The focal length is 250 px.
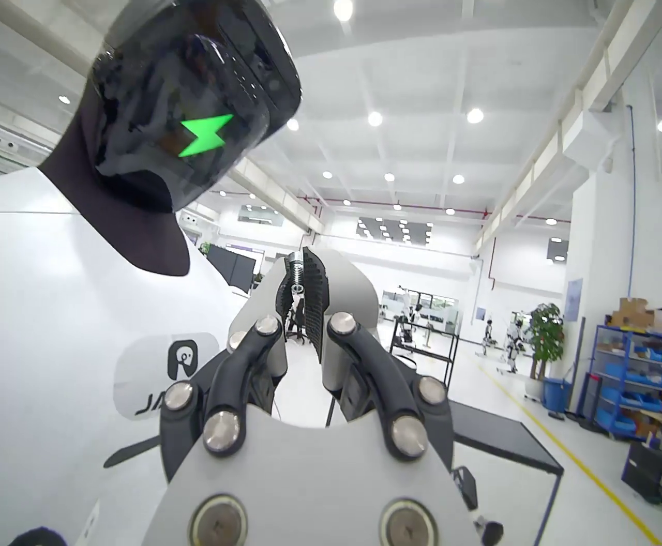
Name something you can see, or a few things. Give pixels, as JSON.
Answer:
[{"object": "small bolt", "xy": [295, 268]}]

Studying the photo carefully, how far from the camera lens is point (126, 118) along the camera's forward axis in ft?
0.683

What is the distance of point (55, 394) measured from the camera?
141 millimetres

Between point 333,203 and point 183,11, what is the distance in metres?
7.794

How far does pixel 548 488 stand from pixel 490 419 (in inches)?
11.15

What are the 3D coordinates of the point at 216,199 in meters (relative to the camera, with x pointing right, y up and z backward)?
(-2.902, 1.819, -7.050)

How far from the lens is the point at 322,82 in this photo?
182.42 inches

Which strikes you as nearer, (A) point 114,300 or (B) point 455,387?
(A) point 114,300

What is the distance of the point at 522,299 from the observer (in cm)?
612.1

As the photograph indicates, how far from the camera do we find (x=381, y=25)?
360.6cm

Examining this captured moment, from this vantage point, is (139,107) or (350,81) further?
(350,81)

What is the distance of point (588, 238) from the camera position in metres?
3.453

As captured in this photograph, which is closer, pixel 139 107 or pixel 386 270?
pixel 139 107

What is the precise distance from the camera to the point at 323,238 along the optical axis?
761.9 centimetres

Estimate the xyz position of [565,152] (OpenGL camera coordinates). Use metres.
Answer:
(3.693, 1.676, -3.408)

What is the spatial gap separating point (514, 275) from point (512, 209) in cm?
188.6

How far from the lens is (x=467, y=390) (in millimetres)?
3759

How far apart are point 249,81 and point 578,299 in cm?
513.6
